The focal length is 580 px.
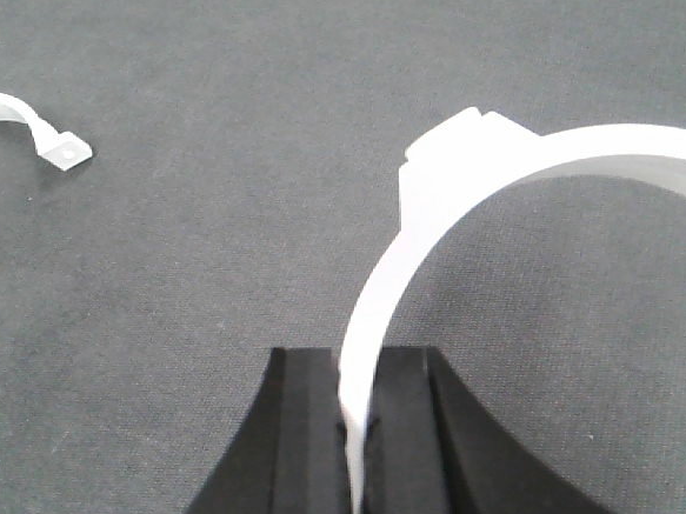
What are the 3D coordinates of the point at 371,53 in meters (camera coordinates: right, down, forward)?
(0.021, -0.150, 0.423)

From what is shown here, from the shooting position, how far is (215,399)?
32.9cm

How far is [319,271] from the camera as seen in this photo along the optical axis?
1.158 feet

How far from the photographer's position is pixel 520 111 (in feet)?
1.240

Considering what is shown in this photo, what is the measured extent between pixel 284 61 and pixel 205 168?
0.105 metres

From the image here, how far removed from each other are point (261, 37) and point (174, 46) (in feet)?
0.234

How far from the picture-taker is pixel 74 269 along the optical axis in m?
0.382

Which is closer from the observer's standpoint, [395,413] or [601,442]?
[395,413]

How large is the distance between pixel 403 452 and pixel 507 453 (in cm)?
1.5

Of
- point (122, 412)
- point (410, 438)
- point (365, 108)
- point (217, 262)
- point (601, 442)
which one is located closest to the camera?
point (410, 438)

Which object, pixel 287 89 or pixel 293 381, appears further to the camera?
pixel 287 89

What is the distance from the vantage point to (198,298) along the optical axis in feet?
1.176

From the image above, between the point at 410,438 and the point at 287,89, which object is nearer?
the point at 410,438

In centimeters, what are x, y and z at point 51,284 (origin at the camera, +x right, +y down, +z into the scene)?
(-18.6, 1.7, 38.0)

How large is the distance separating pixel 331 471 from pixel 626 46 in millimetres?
396

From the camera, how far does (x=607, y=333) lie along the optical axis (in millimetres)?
307

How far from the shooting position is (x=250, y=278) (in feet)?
1.177

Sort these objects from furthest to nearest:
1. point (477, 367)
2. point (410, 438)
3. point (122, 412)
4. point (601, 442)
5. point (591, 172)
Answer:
point (122, 412) > point (477, 367) > point (601, 442) > point (591, 172) > point (410, 438)

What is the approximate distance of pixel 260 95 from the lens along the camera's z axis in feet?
1.385

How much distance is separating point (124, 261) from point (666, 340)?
1.044ft

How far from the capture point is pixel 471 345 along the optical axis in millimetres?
318

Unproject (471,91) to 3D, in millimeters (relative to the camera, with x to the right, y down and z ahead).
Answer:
(87, -113, 393)
